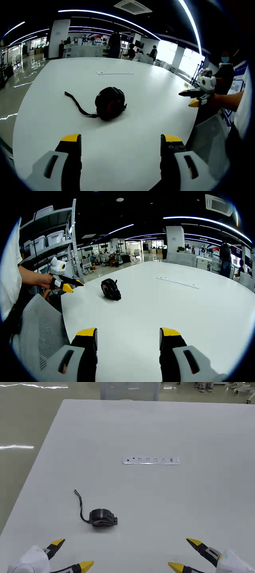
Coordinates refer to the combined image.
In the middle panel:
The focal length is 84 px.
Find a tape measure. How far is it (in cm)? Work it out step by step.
Pixel: (110, 288)
Edges: (107, 278), (113, 299)
Size in pixels = sqrt((113 - 107)^2 + (299 - 278)^2) = 22 px
Real size ≈ 9.6 cm
Depth = focal length * real size / size in pixels = 84 * 9.6 / 22 = 36.7 cm
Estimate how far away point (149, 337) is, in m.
0.188
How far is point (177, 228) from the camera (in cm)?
336.9
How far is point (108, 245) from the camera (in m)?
5.221
